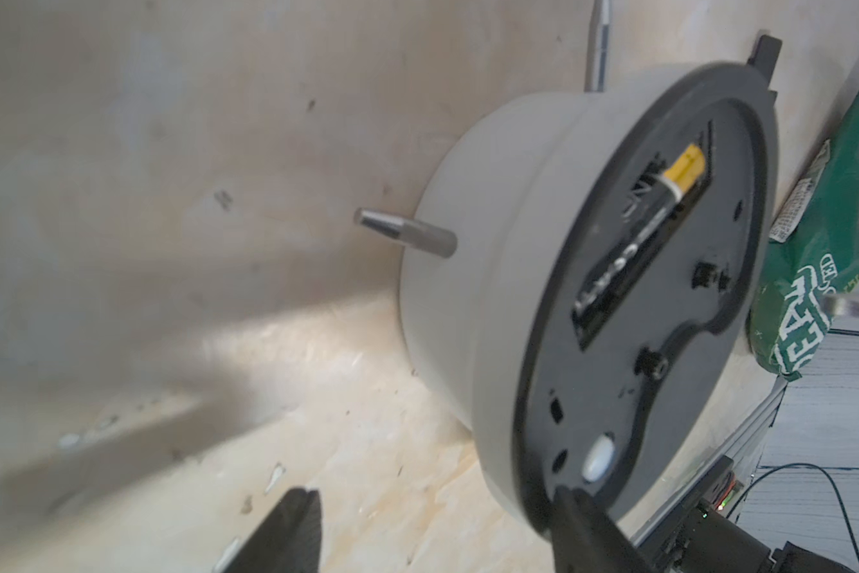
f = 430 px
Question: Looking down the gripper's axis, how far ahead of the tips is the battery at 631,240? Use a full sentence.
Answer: Depth-wise, along the approach, the battery at 631,240 lies in front of the fingers by 18 millimeters.

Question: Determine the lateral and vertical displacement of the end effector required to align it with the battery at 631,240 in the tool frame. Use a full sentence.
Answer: To line the gripper up with the battery at 631,240 in its own frame, it should move 43 millimeters to the right and 50 millimeters up.

